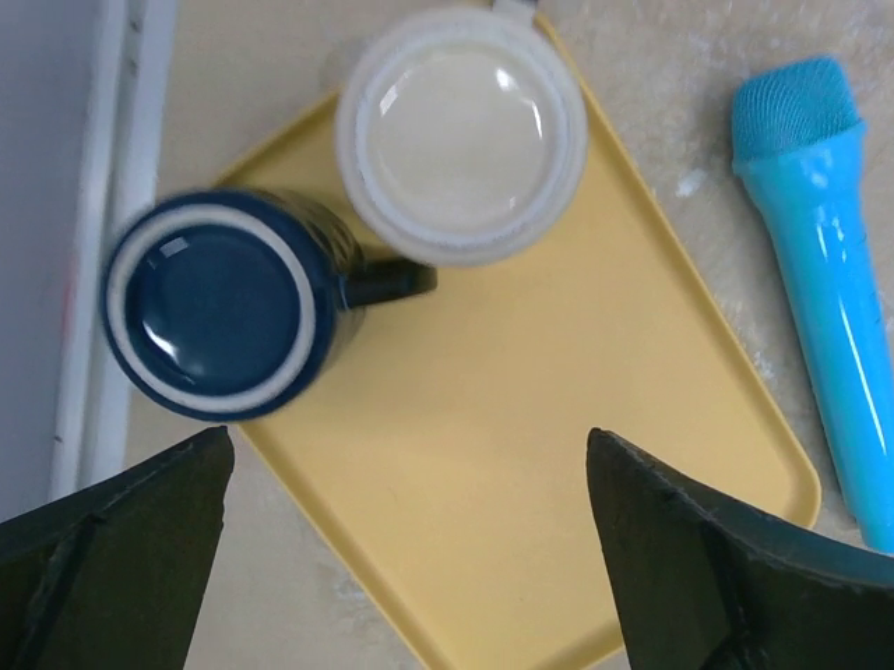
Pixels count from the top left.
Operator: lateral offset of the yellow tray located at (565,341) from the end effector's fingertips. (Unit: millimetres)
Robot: Right 68 millimetres.
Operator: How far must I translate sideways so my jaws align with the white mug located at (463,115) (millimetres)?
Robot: Right 15 millimetres.
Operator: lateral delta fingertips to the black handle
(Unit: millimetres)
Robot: Left 10 millimetres.
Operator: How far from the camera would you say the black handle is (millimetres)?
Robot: About 231 millimetres.
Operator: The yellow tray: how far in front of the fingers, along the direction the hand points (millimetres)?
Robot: About 113 millimetres.
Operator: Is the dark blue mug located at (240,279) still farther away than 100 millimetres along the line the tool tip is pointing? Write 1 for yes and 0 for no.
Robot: 0
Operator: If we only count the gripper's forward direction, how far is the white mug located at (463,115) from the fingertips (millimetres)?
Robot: About 100 millimetres.
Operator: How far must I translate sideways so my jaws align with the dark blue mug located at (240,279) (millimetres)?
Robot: Left 59 millimetres.
